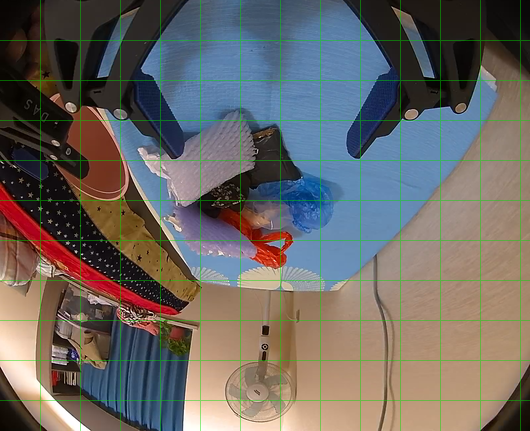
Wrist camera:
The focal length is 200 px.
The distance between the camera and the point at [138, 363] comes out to one hundred fifty-four centimetres.
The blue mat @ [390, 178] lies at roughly twenty-three centimetres from the camera.
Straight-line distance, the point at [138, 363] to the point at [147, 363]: eleven centimetres.
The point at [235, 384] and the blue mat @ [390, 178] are one hundred thirty-six centimetres apart.
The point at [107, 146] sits thirty-six centimetres from the camera.
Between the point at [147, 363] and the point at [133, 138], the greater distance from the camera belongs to the point at [147, 363].
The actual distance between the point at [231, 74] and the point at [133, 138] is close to fourteen centimetres.
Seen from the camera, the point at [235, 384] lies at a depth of ninety-four centimetres.
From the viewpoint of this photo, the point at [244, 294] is one hundred fifty-six centimetres away.
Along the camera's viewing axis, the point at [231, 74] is fifteen centimetres out.
